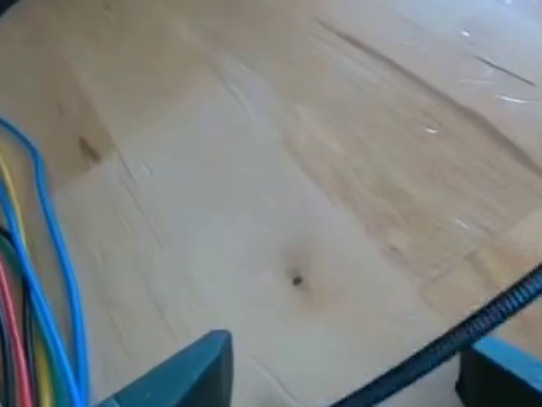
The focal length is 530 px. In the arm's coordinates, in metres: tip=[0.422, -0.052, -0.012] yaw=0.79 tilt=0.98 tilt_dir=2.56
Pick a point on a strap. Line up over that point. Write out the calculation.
Strap: pixel (375, 391)
Going straight down, the gripper lands at: (355, 364)
Offset right in the image ~ 0.005 m
Offset up in the image ~ -0.008 m
Image right, in the arm's axes = (cos(yaw), sin(yaw)) = (cos(0.79), sin(0.79)) = (0.704, 0.710)
Image up, in the arm's axes = (-sin(yaw), cos(yaw)) = (-0.710, 0.704)
Move = offset right * image right + offset up * image up = 0.005 * (0.704, 0.710) + (-0.008) * (-0.710, 0.704) = (0.009, -0.002) m
Target = tip + move = (0.422, -0.052) + (0.009, -0.002) = (0.431, -0.054) m
Length of the move = sqrt(0.009**2 + (-0.002)**2) = 0.009 m
Already lined up (within 0.02 m)? 0.009 < 0.02, so yes
